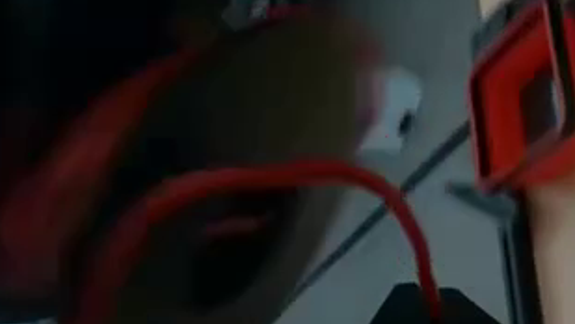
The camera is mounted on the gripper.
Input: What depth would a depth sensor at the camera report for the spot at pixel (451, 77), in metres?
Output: 2.35 m
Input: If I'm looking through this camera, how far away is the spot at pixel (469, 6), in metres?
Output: 2.27 m
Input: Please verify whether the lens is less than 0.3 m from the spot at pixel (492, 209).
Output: no
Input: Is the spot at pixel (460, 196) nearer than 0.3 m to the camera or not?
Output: no
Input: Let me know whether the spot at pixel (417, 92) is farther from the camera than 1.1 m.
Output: yes
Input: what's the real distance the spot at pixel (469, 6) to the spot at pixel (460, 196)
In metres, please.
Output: 1.95 m
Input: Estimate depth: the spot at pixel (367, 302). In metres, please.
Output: 2.84 m
